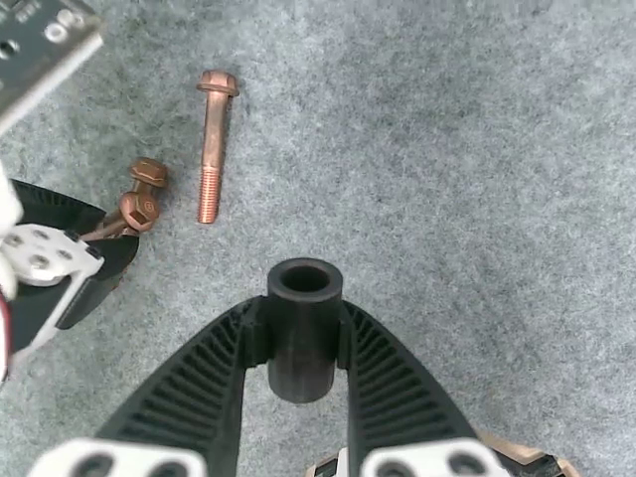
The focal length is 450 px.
[INFO] the sleeve @ <303, 299> depth: 11.1 centimeters
[INFO] dist the sleeve @ <303, 299> to pixel <433, 303>: 13.5 centimeters
[INFO] camera range to pixel <346, 346>: 12.0 centimeters
[INFO] pixel <376, 192> distance to camera: 22.8 centimeters
[INFO] pixel <217, 291> depth (from camera): 24.3 centimeters
[INFO] pixel <106, 75> depth from viewpoint: 23.8 centimeters
